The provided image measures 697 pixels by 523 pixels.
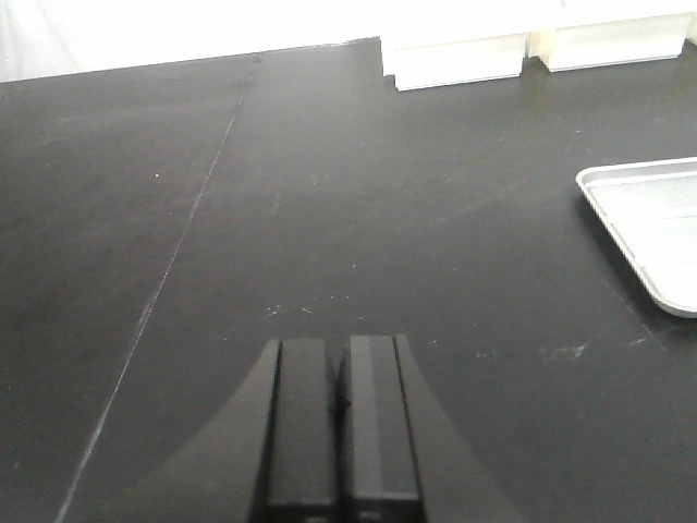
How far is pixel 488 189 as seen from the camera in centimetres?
40.4

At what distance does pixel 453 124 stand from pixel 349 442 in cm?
45.0

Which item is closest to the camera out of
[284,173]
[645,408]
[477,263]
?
[645,408]

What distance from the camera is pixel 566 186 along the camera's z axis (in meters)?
0.39

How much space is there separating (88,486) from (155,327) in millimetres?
101

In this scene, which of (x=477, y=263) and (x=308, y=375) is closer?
(x=308, y=375)

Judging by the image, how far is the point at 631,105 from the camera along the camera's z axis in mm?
478

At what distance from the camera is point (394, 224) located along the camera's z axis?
384 mm

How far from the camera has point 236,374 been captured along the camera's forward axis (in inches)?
11.54

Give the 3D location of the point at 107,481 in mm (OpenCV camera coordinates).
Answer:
(-108, 113, 253)

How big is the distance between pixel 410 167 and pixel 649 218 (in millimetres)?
177

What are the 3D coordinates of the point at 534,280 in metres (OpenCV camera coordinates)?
(0.116, 0.024, 0.320)

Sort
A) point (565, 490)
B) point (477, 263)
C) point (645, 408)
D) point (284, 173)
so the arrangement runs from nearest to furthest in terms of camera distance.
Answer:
point (565, 490) < point (645, 408) < point (477, 263) < point (284, 173)

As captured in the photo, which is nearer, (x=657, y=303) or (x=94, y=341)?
(x=657, y=303)

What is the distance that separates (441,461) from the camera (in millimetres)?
76

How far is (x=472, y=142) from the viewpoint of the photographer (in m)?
0.47

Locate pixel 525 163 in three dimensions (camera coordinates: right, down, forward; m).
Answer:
(0.148, -0.060, 0.425)

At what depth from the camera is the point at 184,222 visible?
42.4 cm

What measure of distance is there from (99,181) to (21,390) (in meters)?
0.24

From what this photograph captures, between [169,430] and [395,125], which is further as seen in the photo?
[395,125]

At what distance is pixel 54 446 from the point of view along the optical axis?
0.27m

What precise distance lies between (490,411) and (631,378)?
0.228 ft

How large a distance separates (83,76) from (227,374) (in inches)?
25.37
